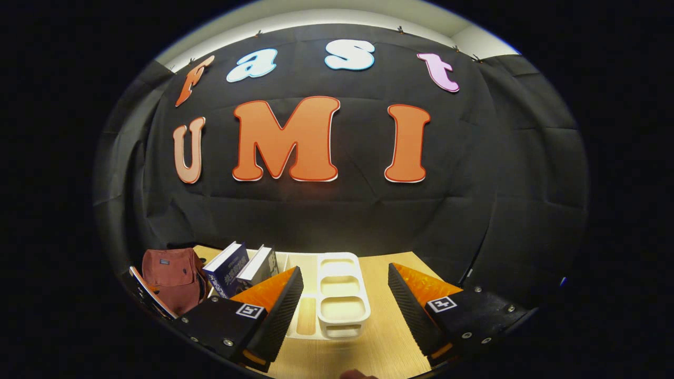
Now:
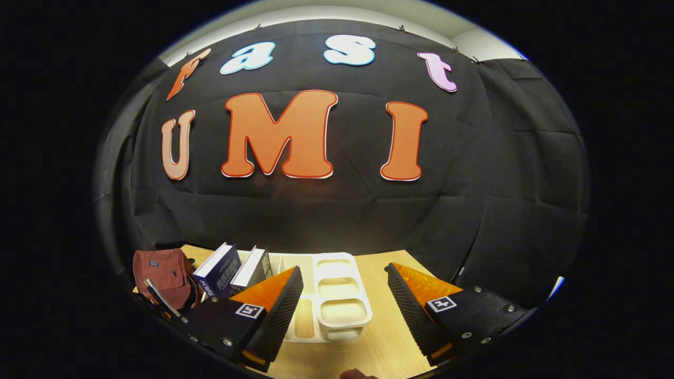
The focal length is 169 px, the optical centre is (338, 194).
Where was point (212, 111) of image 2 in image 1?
[221, 118]
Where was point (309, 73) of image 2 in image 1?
[312, 79]
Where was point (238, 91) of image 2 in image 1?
[245, 98]
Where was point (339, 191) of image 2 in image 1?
[345, 193]
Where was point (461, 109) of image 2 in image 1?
[464, 109]
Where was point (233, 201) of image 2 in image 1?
[243, 204]
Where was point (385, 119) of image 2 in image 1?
[387, 122]
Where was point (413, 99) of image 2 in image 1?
[415, 101]
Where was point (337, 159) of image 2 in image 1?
[342, 162]
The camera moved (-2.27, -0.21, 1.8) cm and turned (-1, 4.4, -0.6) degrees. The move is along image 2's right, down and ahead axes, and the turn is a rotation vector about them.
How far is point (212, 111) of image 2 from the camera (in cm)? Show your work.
Match in image 1: (221, 118)
Lens distortion: too large to triangulate
Depth by eye ≈ 38.4 cm
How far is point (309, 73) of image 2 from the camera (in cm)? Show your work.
Match in image 1: (312, 79)
Lens distortion: too large to triangulate
Depth by eye ≈ 39.2 cm
